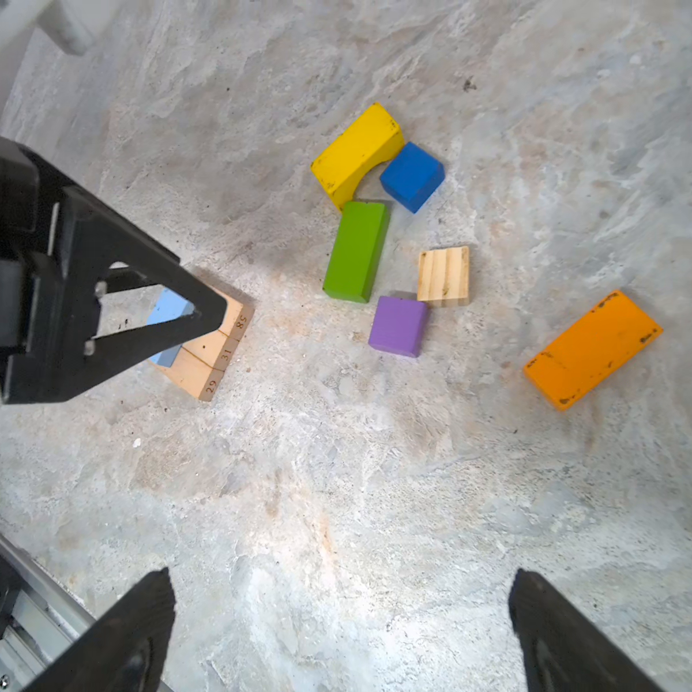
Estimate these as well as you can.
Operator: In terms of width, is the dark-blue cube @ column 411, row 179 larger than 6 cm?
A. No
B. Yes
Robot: A. No
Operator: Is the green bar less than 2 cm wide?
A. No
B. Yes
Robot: A. No
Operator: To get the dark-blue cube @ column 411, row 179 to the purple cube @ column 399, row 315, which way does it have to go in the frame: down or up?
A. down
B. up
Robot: A. down
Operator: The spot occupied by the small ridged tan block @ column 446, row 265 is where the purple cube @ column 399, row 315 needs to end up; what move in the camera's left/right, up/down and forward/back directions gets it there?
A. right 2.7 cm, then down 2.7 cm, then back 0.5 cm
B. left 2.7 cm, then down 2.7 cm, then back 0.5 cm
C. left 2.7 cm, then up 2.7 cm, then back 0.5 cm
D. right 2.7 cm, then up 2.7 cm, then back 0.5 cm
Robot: D. right 2.7 cm, then up 2.7 cm, then back 0.5 cm
